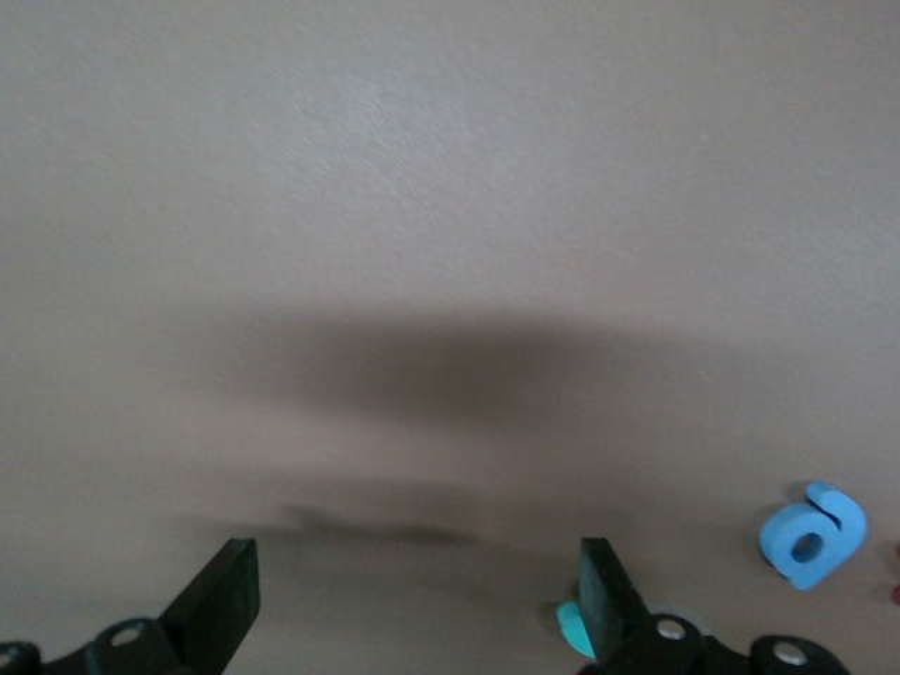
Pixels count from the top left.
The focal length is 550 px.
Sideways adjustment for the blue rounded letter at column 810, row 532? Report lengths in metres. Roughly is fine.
0.13 m to the right.
